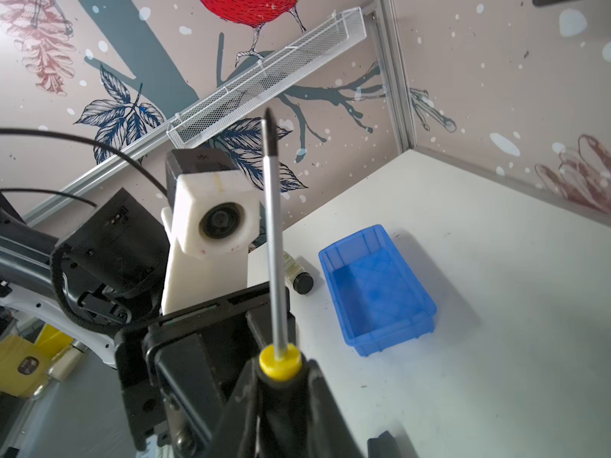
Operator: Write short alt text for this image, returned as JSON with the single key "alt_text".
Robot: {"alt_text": "Wrist camera view of a gripper holding a screwdriver above a white table with an empty blue tray"}
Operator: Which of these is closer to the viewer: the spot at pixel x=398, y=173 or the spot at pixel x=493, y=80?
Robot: The spot at pixel x=493, y=80
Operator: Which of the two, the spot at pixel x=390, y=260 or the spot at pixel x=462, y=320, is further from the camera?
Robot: The spot at pixel x=390, y=260
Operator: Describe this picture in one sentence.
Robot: A robot gripper holds a screwdriver upright over a white tabletop with a blue plastic tray on it, in front of walls decorated with birds, branches and leaves.
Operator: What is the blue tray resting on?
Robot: The blue tray is on the white tabletop.
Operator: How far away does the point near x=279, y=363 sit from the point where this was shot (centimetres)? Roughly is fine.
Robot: 8 cm
